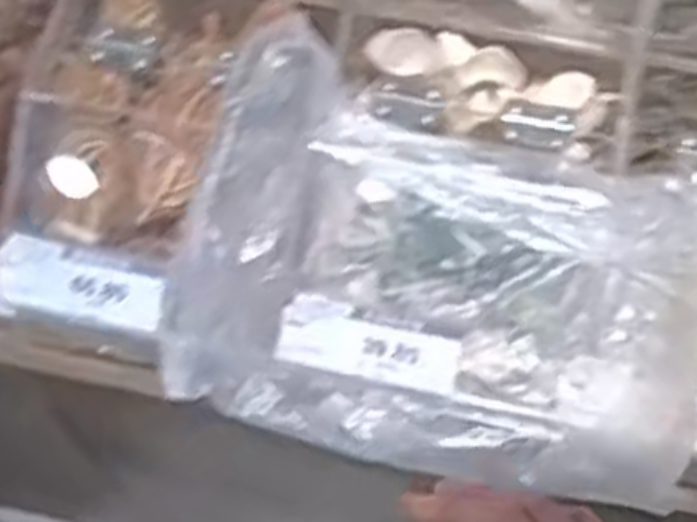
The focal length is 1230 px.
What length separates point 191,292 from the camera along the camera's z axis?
65.8cm

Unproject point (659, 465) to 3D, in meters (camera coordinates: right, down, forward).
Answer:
(0.167, 0.110, 0.664)

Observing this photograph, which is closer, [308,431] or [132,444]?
[308,431]

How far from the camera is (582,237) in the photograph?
665 mm

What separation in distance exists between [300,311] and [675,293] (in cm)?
20.1

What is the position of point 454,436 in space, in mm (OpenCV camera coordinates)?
(58, 97, 682)

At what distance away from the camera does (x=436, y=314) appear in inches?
26.55

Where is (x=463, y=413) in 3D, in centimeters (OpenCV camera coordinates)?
(6.3, 8.4, 67.7)

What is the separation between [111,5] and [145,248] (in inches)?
5.86

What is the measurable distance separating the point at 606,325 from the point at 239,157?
21.7 cm

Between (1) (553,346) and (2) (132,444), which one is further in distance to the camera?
(2) (132,444)

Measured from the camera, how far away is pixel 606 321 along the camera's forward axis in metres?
0.662

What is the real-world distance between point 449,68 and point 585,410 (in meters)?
0.221

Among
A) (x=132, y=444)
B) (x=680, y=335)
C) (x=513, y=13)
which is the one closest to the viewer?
(x=680, y=335)

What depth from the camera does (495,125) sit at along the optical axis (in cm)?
67.9

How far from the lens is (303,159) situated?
682 millimetres

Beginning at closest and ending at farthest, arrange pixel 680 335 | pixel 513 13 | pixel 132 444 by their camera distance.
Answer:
1. pixel 680 335
2. pixel 513 13
3. pixel 132 444

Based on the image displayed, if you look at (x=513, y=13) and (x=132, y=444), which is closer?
(x=513, y=13)

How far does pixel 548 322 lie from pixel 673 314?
0.217 ft

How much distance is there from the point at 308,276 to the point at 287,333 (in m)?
0.034

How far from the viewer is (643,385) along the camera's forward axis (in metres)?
0.661

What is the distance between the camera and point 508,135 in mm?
677

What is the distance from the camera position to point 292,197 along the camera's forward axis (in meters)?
0.681
